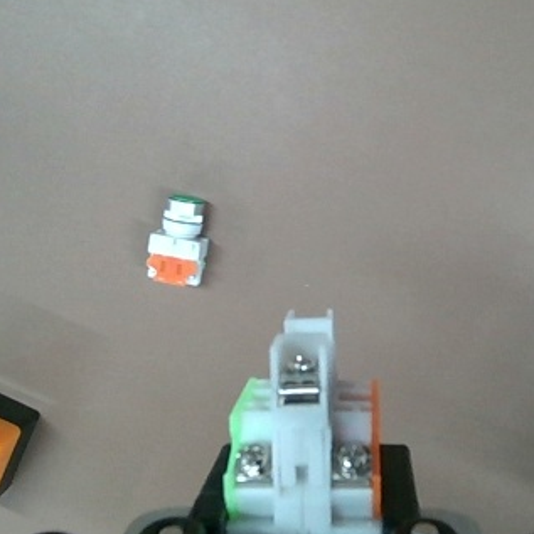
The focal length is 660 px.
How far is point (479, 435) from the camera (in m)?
0.517
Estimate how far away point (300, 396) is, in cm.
13.1
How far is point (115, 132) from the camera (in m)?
0.479
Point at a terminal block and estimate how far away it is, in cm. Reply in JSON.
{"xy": [302, 482], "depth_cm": 12.8}
